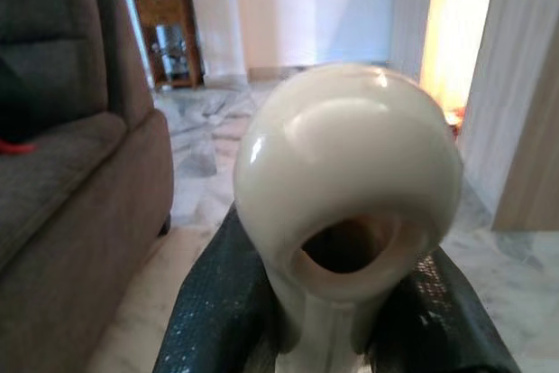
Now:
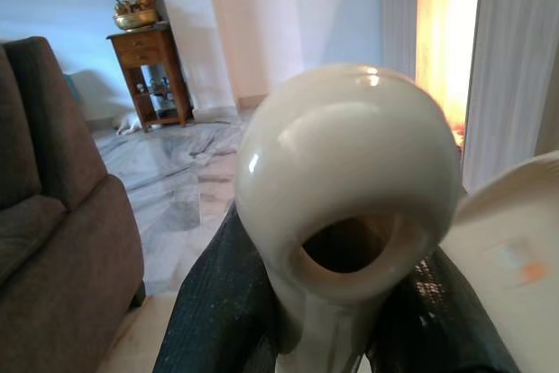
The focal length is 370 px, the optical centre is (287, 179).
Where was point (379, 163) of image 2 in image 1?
moved
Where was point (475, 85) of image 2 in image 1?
[480, 63]
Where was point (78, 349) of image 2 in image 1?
[130, 248]
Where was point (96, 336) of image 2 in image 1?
[142, 243]
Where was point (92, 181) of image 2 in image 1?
[144, 110]
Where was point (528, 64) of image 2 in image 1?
[530, 42]
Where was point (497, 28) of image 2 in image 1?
[505, 12]
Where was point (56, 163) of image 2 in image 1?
[122, 86]
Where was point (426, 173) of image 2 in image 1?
on the gripper
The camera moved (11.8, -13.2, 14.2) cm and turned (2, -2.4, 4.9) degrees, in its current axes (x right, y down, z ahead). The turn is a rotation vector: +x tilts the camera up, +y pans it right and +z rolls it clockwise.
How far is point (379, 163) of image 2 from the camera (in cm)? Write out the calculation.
In image 1: it moved, so can't triangulate
Depth ≈ 6.2 cm
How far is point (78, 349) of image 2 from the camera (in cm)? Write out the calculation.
In image 1: (130, 248)
Lens distortion: small
With the camera's turn undone = (130, 248) rotated by (-2, 2.4, -4.9) degrees = (154, 273)
Shift in x = 154 - 78 = 76 px
Pixels from centre = 154 - 287 = -133 px
Depth = (focal length × move right - pixels from centre × move ahead) / shift = (370 × 11.8 - (-133) × 14.2) / 76 = (4366 - (-1888.6)) / 76 = 6254.6 / 76 = 82.3 cm
